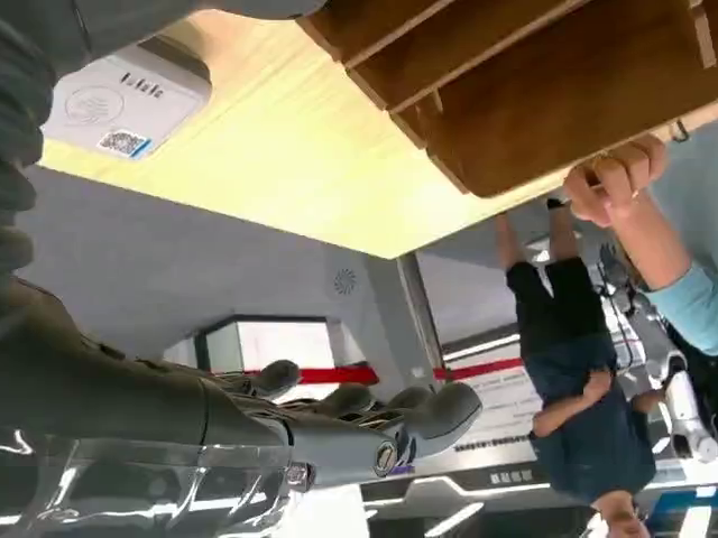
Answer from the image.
Does the QR sticker at (x=121, y=142) appear deeper in the image than the spot at pixel (x=322, y=34)? -> Yes.
depth of the spot at pixel (x=348, y=291)
Use mm. Roughly is fine. -> Around 1611 millimeters.
From the camera, how far is the spot at pixel (x=324, y=94), in mm? Roughly is fine. -> The spot at pixel (x=324, y=94) sits about 336 millimeters away.
